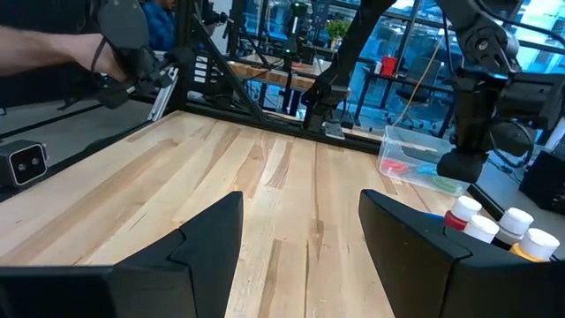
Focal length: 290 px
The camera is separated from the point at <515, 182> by 330.2 cm.
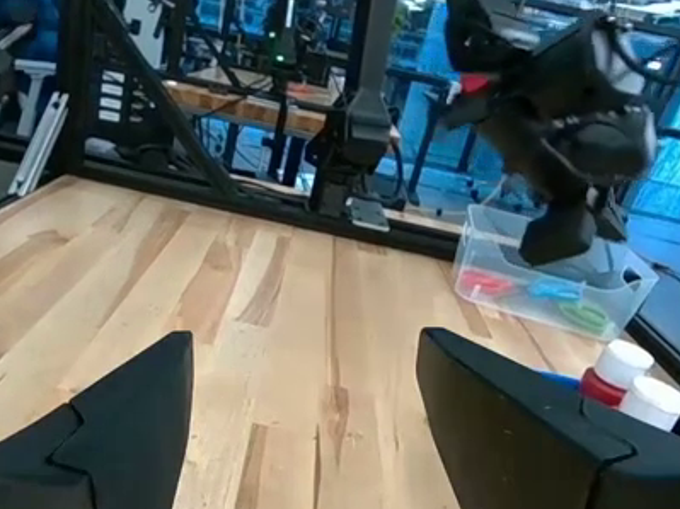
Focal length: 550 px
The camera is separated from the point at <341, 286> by 60.3 cm.
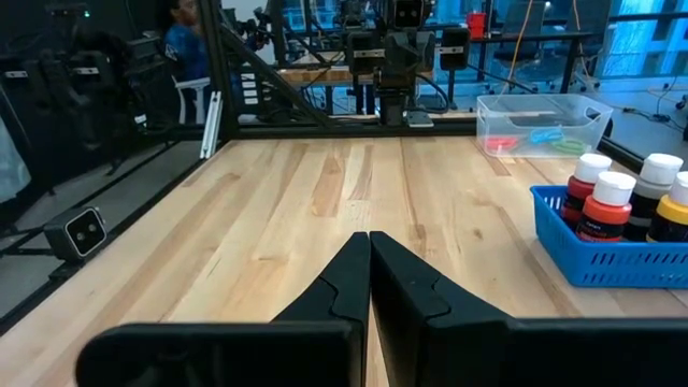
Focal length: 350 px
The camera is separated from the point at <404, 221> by 44.2 cm.
